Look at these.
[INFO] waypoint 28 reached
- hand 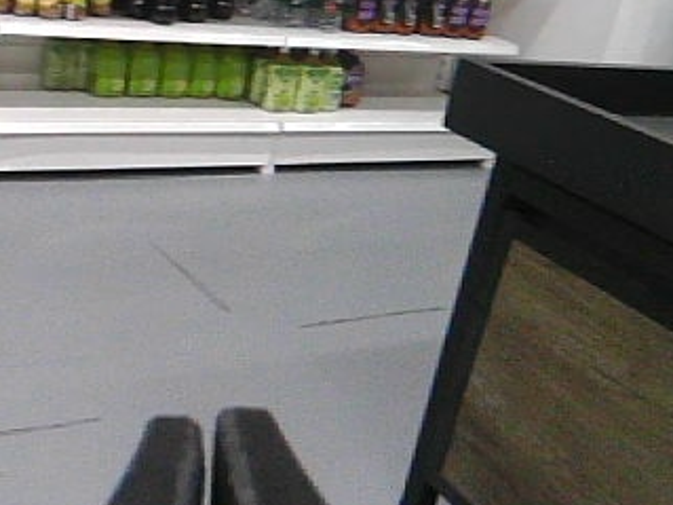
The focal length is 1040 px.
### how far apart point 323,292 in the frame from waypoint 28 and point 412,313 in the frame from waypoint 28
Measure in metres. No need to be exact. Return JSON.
{"estimate_m": 0.2}

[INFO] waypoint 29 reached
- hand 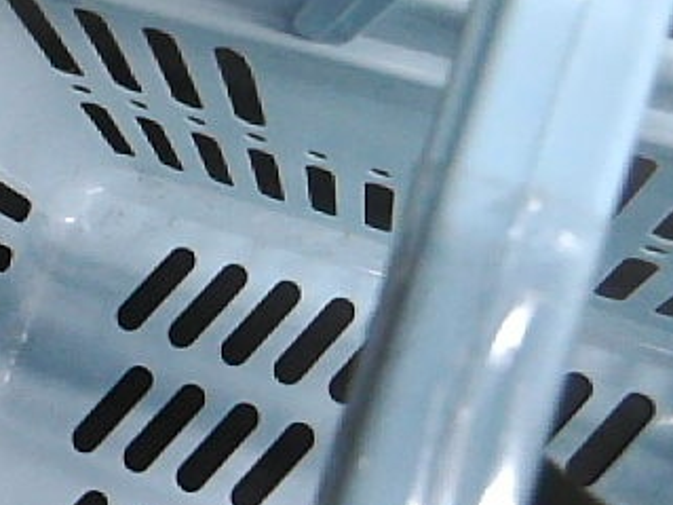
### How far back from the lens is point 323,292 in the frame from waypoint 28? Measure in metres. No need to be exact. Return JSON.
{"estimate_m": 2.5}

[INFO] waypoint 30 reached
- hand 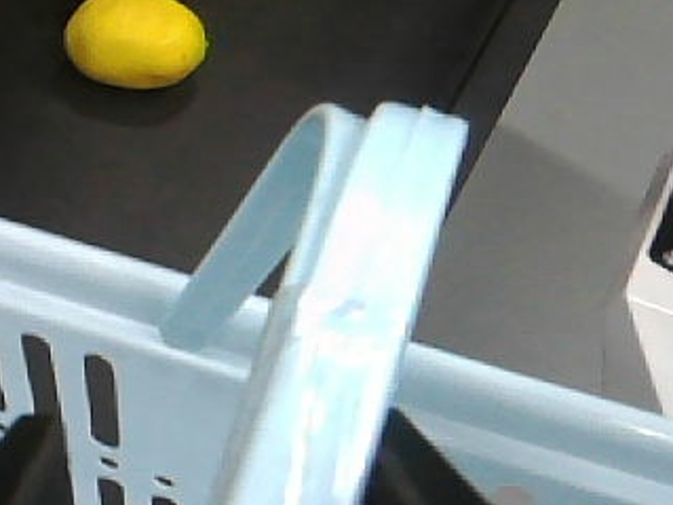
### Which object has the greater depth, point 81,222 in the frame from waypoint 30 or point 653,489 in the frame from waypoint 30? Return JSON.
{"estimate": "point 81,222 in the frame from waypoint 30"}

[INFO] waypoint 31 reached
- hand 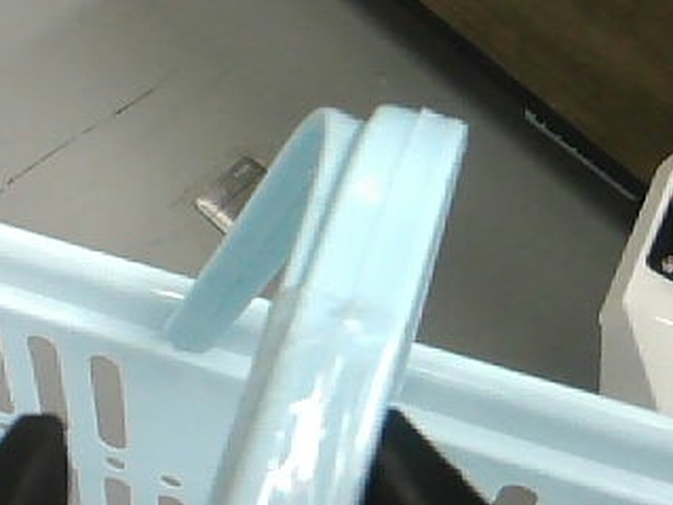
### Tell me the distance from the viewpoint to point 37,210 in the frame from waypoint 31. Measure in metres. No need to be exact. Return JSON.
{"estimate_m": 1.0}

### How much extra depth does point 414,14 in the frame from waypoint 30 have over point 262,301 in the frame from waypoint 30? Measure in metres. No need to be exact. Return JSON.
{"estimate_m": 0.5}

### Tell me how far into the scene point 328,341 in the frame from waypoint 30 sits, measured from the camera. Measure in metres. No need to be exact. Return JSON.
{"estimate_m": 0.1}

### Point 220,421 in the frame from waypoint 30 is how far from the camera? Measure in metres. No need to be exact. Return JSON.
{"estimate_m": 0.3}

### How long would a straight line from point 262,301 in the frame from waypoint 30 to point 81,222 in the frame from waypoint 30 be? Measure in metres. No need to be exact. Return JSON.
{"estimate_m": 0.4}

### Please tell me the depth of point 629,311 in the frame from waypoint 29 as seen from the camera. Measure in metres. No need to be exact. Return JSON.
{"estimate_m": 0.3}

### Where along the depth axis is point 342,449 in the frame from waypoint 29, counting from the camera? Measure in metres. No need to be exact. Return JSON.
{"estimate_m": 0.1}

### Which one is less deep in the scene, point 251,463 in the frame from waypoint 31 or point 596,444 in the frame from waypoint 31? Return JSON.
{"estimate": "point 251,463 in the frame from waypoint 31"}

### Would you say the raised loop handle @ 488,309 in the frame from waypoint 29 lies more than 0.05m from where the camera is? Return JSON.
{"estimate": true}

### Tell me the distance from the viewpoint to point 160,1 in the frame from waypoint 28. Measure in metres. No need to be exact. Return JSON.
{"estimate_m": 2.9}

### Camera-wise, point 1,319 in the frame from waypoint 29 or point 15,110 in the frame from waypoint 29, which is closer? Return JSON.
{"estimate": "point 15,110 in the frame from waypoint 29"}

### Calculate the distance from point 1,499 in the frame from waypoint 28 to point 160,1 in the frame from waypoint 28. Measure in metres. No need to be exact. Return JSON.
{"estimate_m": 1.7}

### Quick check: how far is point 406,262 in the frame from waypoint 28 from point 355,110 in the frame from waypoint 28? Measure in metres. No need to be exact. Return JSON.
{"estimate_m": 0.9}

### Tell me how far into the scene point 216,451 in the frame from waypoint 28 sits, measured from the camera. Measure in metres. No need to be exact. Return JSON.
{"estimate_m": 0.1}

